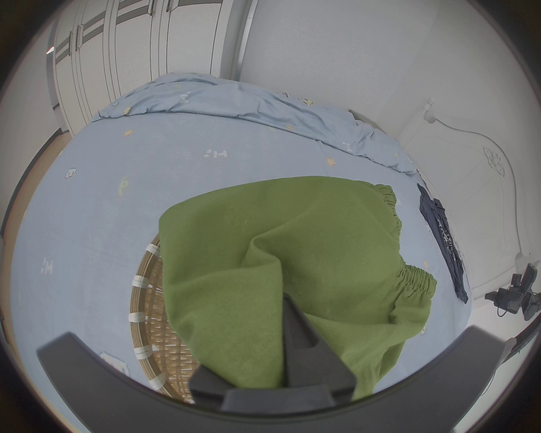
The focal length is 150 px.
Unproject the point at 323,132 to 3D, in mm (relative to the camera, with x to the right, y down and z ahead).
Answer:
(192, -308, 471)

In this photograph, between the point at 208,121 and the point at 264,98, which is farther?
the point at 264,98

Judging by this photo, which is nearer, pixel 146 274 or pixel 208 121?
pixel 146 274

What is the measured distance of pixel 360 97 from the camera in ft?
3.541

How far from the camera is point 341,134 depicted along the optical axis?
488 mm

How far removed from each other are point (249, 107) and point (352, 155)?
0.418m

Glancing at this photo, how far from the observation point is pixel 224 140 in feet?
1.097

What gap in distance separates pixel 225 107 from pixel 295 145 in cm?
25.7

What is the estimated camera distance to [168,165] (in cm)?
25.1

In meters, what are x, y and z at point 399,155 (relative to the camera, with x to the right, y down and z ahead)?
(0.712, -0.337, 0.605)

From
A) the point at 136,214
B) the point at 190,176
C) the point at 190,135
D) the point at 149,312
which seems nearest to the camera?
the point at 149,312

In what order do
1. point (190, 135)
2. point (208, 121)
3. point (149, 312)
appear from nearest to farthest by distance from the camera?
point (149, 312) → point (190, 135) → point (208, 121)

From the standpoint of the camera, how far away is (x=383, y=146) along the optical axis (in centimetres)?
57.5

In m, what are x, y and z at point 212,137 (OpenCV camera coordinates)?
(-0.146, -0.203, 0.331)

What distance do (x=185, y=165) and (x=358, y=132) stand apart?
2.250 ft

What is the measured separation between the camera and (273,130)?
0.423 metres

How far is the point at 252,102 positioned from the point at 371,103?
1.569m

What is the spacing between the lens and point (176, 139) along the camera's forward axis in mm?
298

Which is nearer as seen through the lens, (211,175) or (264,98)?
(211,175)

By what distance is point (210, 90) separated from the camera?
378 millimetres

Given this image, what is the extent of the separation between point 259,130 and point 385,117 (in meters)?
1.696

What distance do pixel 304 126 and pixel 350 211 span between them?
474 mm

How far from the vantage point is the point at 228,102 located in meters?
0.390
